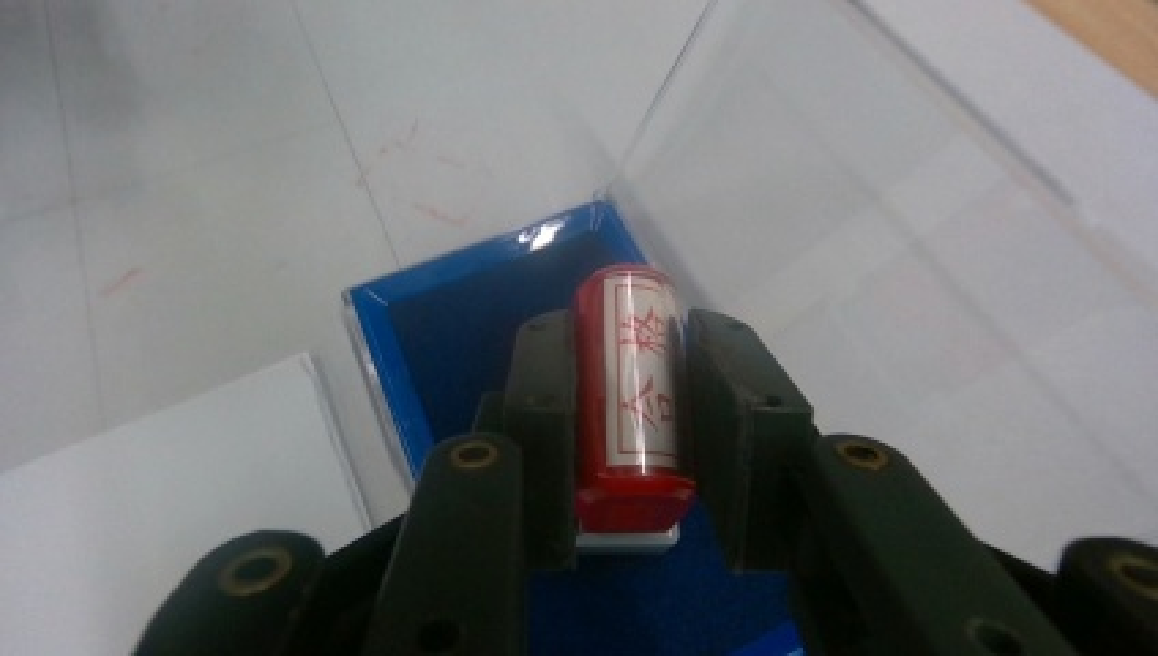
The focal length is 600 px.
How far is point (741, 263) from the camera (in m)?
0.19
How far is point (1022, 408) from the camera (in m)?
0.17
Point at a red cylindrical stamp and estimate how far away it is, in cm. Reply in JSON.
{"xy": [637, 487], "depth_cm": 8.7}
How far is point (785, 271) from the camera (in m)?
0.19
